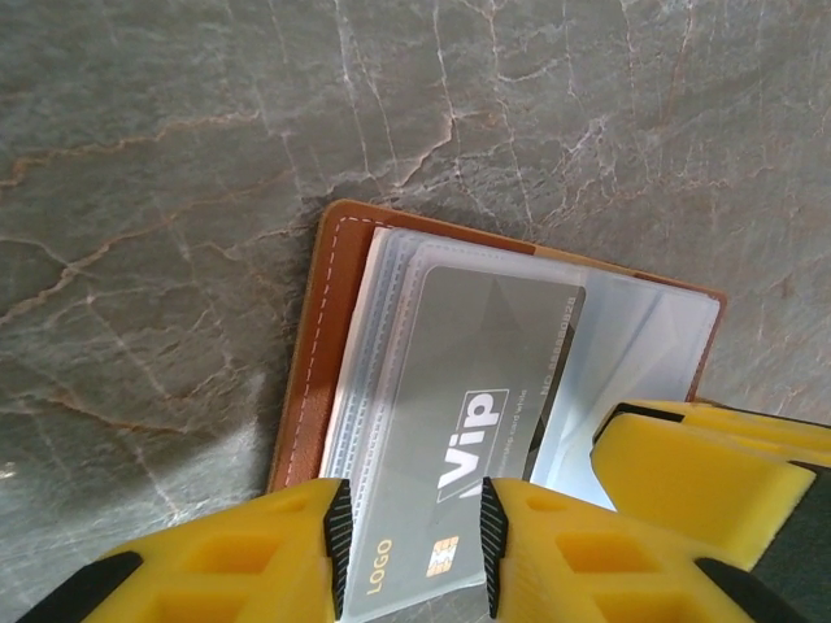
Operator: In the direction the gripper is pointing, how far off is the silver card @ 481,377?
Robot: about 3.2 cm
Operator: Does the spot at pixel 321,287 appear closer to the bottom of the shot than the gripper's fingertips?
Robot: no
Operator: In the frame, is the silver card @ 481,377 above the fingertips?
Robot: yes
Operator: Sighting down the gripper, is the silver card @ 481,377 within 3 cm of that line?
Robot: yes
